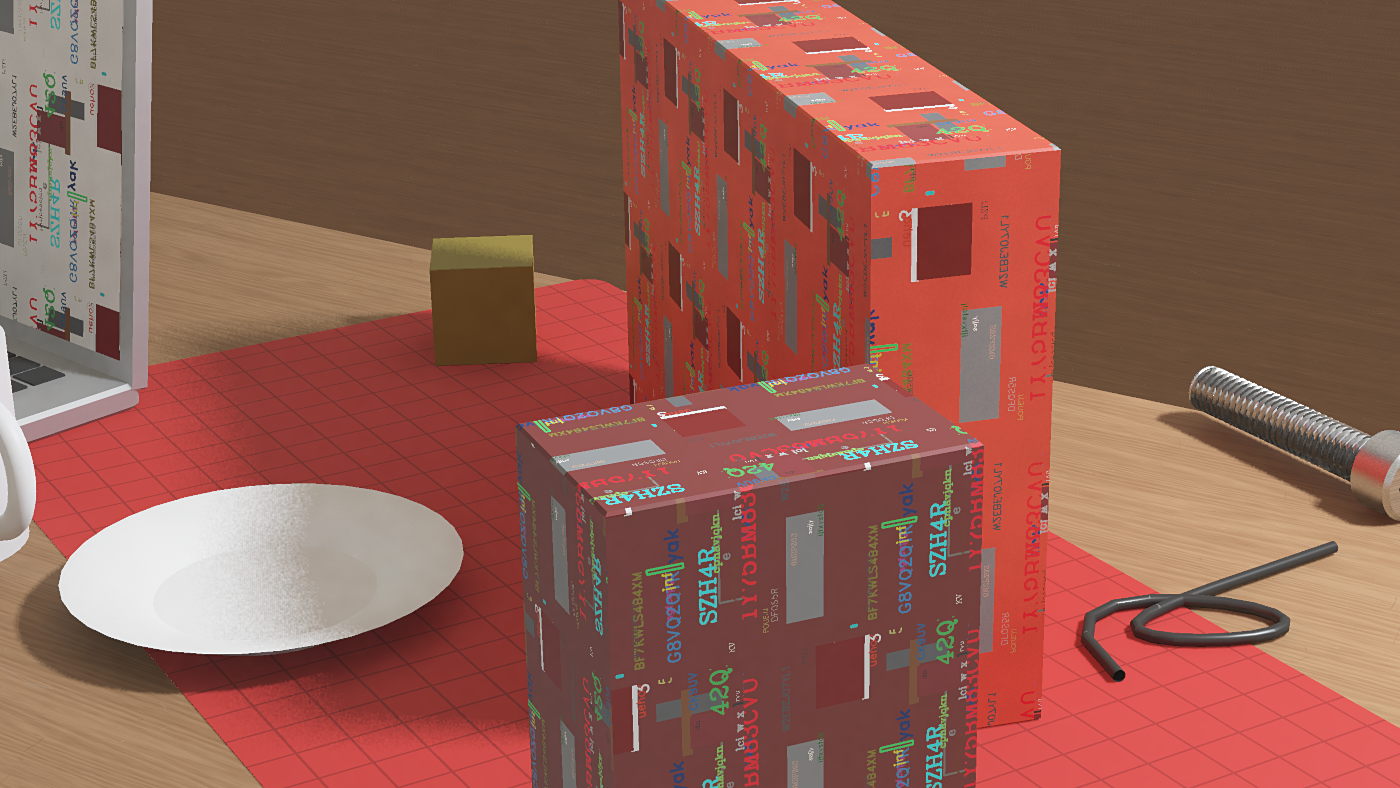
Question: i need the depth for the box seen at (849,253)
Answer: ~30.4 in

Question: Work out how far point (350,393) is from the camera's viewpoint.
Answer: ~43.8 in

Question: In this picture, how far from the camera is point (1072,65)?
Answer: ~175.0 in

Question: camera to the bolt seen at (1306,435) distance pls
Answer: ~39.3 in

